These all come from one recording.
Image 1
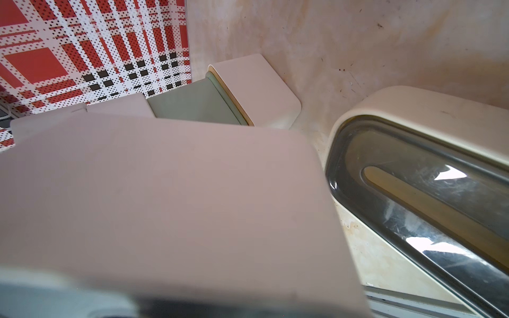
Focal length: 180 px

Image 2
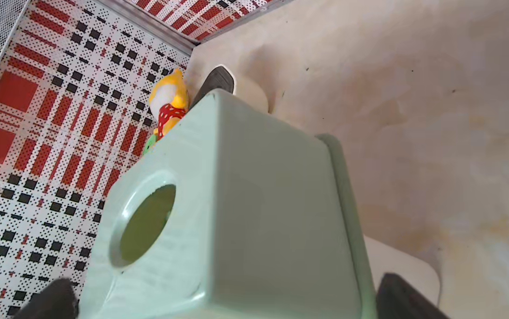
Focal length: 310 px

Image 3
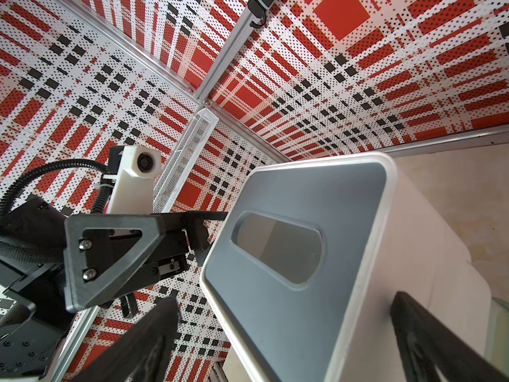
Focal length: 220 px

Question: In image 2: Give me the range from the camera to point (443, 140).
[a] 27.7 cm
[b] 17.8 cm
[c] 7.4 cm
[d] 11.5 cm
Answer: a

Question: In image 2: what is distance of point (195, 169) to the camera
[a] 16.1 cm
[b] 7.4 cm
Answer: a

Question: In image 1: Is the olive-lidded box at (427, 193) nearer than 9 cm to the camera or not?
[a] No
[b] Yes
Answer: a

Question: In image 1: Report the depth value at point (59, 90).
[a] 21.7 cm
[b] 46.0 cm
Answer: b

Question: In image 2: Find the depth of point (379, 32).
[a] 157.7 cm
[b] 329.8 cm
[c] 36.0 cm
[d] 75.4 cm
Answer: c

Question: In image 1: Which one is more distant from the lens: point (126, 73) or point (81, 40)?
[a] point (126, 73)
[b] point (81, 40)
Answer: a

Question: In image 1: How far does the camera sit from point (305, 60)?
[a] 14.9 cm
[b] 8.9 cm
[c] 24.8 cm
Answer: c

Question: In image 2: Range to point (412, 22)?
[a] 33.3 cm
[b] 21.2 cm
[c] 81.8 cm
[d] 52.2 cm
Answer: a

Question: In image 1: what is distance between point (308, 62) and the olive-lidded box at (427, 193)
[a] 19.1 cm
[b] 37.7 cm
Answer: a

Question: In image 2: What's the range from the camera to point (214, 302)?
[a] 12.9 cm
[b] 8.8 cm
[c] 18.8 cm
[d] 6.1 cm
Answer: a

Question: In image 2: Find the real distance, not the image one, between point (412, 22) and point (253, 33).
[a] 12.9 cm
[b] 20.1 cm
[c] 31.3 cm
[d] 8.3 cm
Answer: c

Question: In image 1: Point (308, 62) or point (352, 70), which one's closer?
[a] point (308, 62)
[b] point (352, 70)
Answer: b

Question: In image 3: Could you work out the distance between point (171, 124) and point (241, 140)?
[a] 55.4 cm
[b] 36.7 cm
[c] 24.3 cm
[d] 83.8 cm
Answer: c

